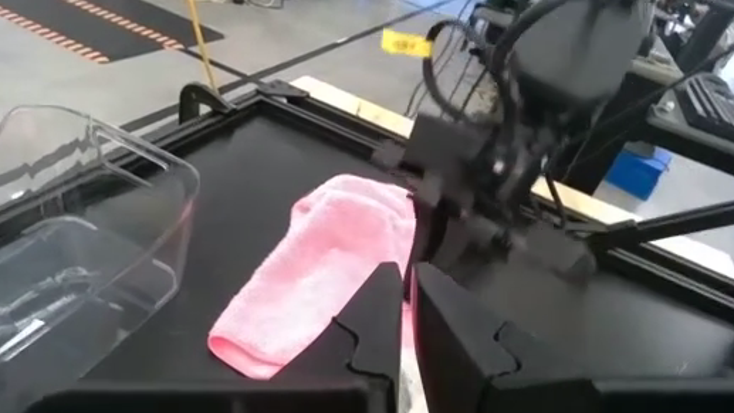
How far is the fingertip position from the pink towel at (x=311, y=273) (centimeters)?
Answer:
32.8 cm
